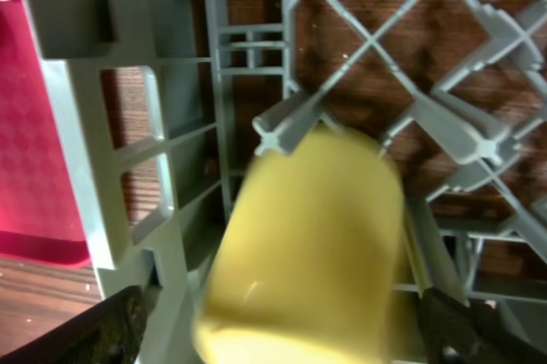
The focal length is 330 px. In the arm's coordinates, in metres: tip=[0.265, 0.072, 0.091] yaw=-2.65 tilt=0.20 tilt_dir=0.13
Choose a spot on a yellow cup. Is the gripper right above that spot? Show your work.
Yellow cup: at (301, 253)
Going straight down, the gripper lands at: (287, 284)
Error right in the picture ≈ 0.003 m
Error up in the picture ≈ 0.005 m
Picture right, in the arm's axes = (cos(yaw), sin(yaw)) = (cos(-2.65), sin(-2.65)) = (-0.882, -0.472)
Picture up, in the arm's axes = (-sin(yaw), cos(yaw)) = (0.472, -0.882)
Move = error right × picture right + error up × picture up = 0.003 × (-0.882, -0.472) + 0.005 × (0.472, -0.882) = (0.000, -0.006) m
Target = tip + move = (0.265, 0.072) + (0.000, -0.006) = (0.265, 0.066) m
Distance to move = √(0.000² + (-0.006)²) = 0.006 m
Lined up (within 0.02 m)? 0.006 < 0.02, so yes
